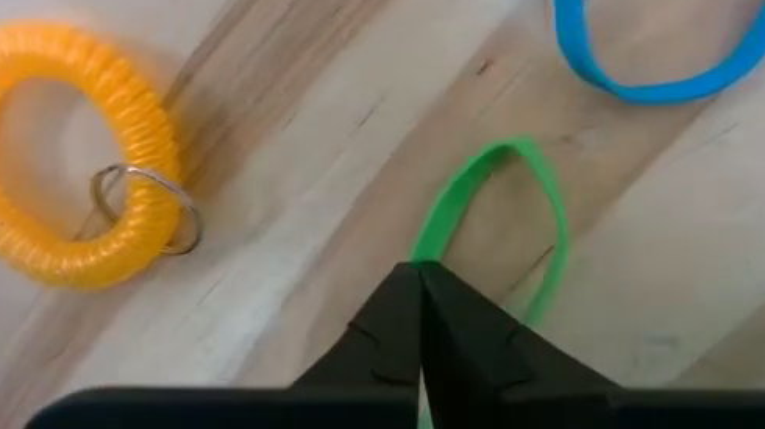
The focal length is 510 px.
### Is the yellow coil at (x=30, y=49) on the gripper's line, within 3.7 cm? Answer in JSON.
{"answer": false}

